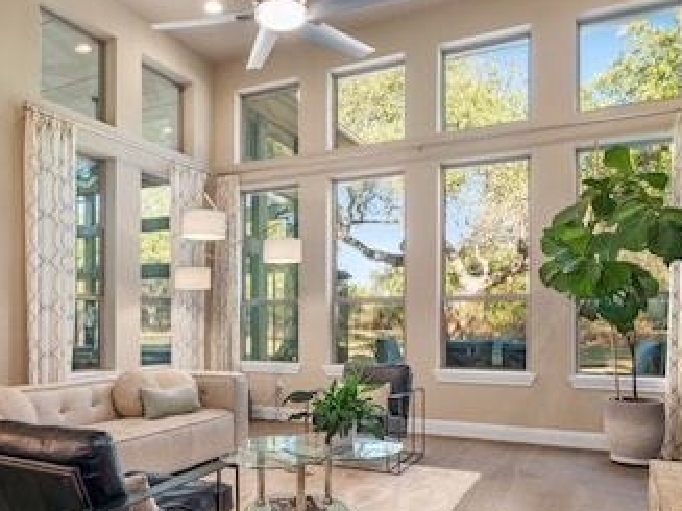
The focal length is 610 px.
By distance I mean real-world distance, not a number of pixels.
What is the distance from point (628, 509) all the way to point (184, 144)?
594 cm

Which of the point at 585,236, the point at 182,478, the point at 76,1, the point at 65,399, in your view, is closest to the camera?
the point at 182,478

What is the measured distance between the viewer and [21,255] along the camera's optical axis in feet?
16.4

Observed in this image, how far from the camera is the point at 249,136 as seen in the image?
25.0ft

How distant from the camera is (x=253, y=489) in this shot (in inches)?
158

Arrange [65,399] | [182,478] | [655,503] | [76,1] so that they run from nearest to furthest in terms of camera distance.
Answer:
1. [182,478]
2. [655,503]
3. [65,399]
4. [76,1]

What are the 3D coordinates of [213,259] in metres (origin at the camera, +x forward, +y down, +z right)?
(7.25, 0.07, -1.56)

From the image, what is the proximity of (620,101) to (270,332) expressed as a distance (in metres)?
4.29

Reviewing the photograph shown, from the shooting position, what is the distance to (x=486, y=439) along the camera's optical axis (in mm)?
5885

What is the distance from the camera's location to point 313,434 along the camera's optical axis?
434cm

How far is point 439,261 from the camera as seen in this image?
6.37 metres

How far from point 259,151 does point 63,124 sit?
2.64 metres

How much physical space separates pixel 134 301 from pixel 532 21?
190 inches

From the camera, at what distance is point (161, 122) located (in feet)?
23.4

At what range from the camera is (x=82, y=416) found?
13.5 feet

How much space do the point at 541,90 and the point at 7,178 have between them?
4882mm

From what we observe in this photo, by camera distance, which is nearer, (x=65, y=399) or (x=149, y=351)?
(x=65, y=399)

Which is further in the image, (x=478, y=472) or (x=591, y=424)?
(x=591, y=424)

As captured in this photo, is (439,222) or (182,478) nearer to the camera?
(182,478)

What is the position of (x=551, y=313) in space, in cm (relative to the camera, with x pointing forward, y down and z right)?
(586, 57, 195)

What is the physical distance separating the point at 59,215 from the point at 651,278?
490cm

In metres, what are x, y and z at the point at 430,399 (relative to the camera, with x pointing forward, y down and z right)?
(6.21, 1.50, 0.90)

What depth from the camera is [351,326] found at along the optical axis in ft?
22.4
